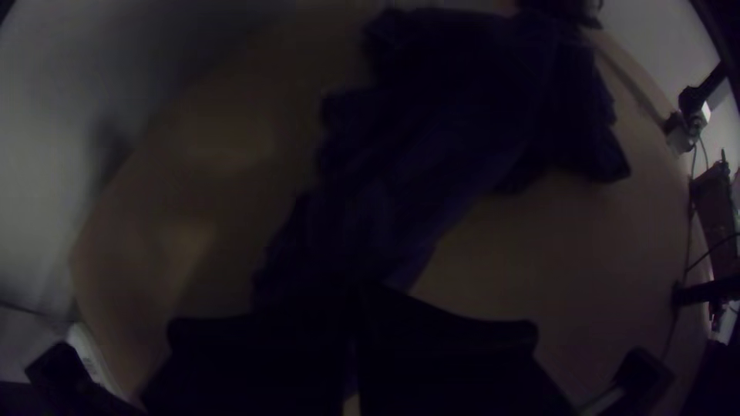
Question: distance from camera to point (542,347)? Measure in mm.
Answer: ~164 mm

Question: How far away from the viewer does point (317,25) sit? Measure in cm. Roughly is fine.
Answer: ~31 cm

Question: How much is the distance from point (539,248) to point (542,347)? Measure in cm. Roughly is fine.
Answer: ~9 cm

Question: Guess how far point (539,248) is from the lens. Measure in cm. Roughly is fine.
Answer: ~19 cm

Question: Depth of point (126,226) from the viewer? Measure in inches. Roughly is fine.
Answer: ~9 in

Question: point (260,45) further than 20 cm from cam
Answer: Yep

